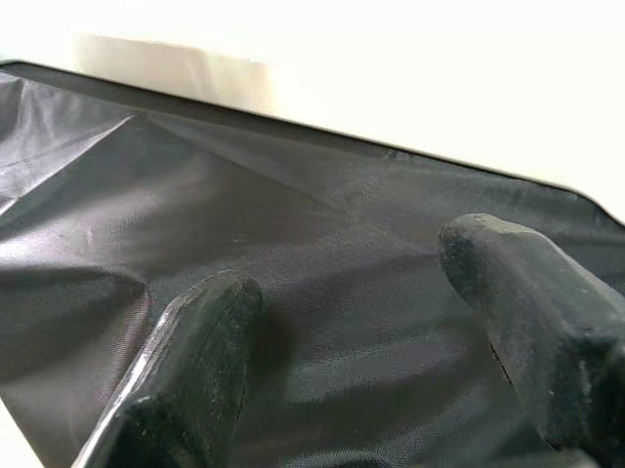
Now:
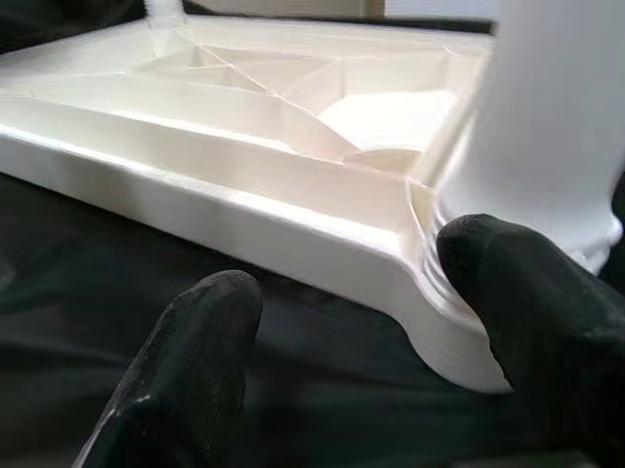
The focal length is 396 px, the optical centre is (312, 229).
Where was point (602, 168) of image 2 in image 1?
out of view
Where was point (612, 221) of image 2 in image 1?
out of view
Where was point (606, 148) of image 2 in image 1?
out of view
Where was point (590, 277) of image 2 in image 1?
on the gripper
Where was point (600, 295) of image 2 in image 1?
on the gripper
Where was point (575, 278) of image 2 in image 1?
on the gripper
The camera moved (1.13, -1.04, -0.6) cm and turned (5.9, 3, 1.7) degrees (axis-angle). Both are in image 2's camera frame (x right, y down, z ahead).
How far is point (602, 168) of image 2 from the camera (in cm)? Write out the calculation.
Same point in image 1: out of view, so can't triangulate
Depth ≈ 8.3 cm
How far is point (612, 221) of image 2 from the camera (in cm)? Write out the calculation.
Same point in image 1: out of view, so can't triangulate
Depth ≈ 9.1 cm
